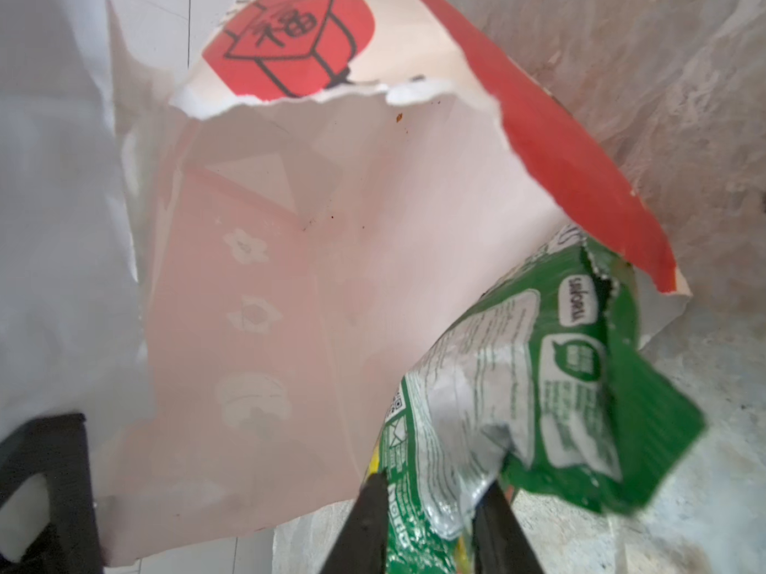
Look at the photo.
Q: Is the gap between the fingertips and the green packet near (520, 382) smaller than 2 centimeters? Reply YES or NO.
A: NO.
